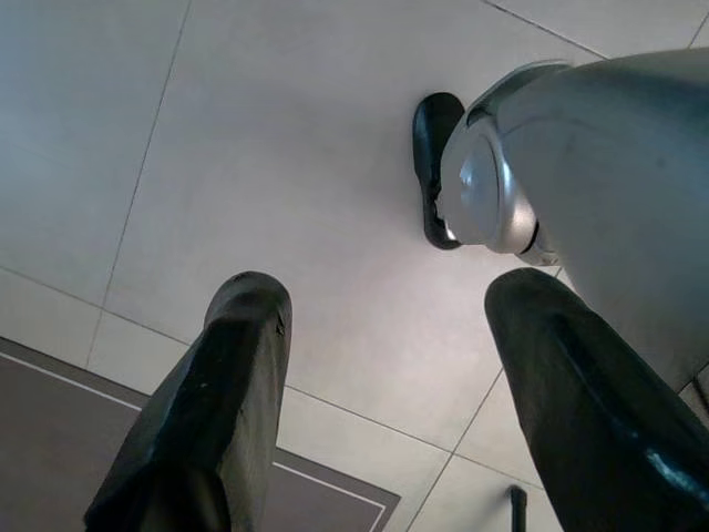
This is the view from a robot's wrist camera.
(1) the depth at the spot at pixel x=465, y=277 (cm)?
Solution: ~62.6 centimeters
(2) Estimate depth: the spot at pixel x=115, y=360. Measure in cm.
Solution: ~70.8 centimeters
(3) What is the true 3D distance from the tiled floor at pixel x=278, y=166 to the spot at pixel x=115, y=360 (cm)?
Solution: ~40.7 centimeters
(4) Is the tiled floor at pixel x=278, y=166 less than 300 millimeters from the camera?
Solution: no
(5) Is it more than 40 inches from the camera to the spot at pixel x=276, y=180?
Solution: no
